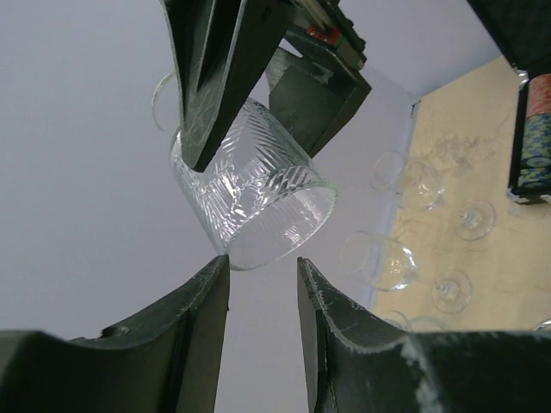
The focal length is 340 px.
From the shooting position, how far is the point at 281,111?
22.1cm

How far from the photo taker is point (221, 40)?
146 mm

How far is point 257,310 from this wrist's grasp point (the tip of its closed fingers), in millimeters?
493

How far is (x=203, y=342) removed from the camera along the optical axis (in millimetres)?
94

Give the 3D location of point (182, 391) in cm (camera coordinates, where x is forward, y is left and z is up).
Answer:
(7.4, 2.2, -4.0)

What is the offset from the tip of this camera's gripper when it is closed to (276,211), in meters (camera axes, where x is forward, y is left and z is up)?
(0.040, -0.006, 0.023)

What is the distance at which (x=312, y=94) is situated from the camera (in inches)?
8.36

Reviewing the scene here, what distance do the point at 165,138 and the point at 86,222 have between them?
0.183m

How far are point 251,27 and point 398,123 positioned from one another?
0.757m

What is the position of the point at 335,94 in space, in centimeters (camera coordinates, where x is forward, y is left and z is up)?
(20.5, -3.3, 7.0)

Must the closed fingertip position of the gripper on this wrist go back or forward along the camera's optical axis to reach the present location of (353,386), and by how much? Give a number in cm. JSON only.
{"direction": "back", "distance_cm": 9.4}

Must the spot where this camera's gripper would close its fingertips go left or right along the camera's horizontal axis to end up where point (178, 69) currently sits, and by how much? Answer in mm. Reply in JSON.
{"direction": "left", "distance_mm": 41}

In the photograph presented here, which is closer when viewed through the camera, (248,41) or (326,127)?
(248,41)

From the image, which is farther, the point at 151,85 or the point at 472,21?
the point at 472,21

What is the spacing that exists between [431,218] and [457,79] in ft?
1.060

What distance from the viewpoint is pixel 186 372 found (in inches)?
2.98

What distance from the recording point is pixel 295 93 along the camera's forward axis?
21.8 centimetres

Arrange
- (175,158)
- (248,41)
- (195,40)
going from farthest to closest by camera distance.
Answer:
(175,158), (195,40), (248,41)

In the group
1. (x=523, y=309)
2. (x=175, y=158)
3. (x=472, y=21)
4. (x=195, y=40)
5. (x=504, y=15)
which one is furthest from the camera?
(x=472, y=21)

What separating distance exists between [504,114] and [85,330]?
0.759 metres

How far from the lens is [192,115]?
0.508 ft

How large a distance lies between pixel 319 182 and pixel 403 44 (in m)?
0.686

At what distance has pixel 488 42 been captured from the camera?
2.075 ft

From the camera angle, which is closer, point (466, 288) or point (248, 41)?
point (248, 41)

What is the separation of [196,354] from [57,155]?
0.521m

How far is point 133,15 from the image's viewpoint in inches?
21.88

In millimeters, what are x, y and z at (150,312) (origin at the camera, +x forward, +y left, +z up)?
(86, 34, -27)
